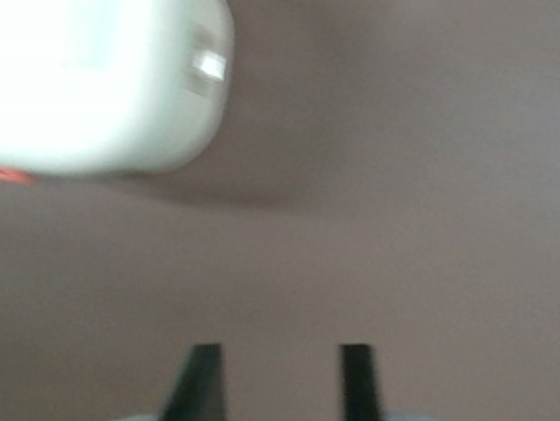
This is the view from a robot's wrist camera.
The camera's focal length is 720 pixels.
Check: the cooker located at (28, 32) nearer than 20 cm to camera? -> no
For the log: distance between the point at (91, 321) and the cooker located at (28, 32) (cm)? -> It comes to 27.1 cm.
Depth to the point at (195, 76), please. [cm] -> Approximately 45.5 cm.
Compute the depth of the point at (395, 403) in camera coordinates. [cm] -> Looks like 54.7 cm.
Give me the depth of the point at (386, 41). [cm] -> It's about 53.5 cm away.
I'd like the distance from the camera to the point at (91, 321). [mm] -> Maybe 587 mm.
